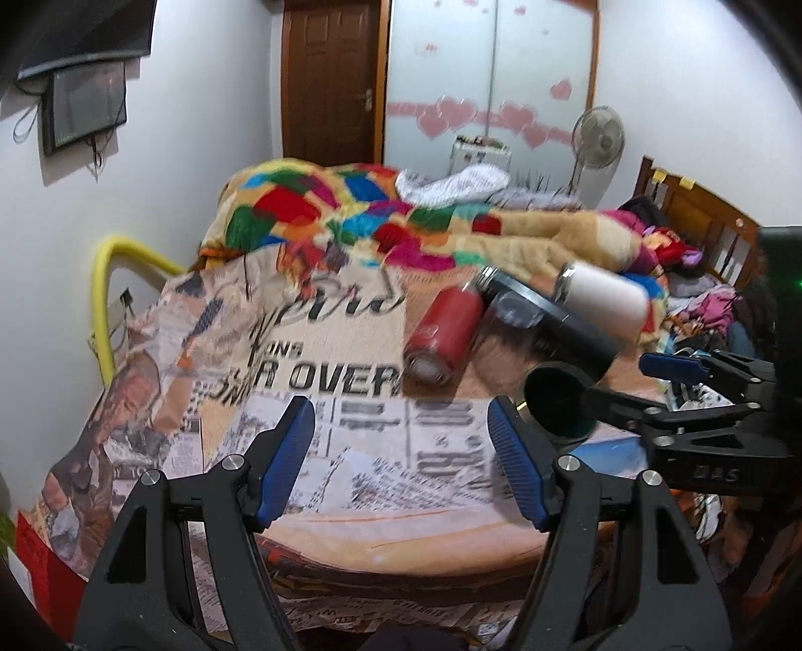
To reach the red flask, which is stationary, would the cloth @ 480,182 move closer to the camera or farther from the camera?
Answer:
closer
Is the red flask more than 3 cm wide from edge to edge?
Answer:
yes
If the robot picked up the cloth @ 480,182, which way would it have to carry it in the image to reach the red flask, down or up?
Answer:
down
